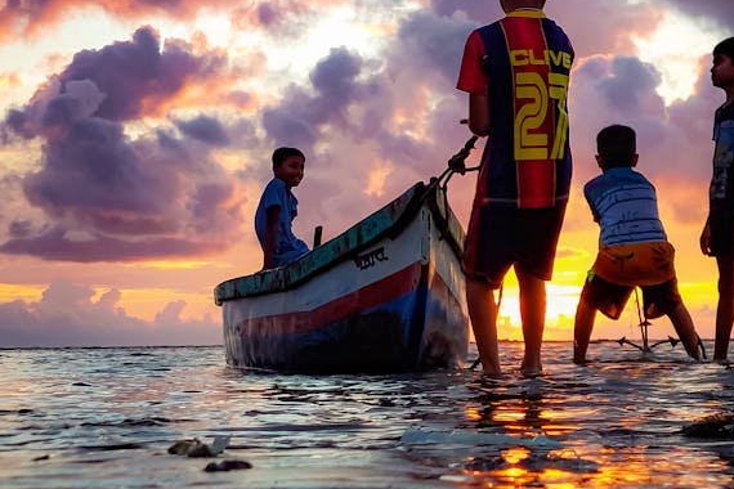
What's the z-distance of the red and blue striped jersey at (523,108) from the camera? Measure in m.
About 4.813 m.

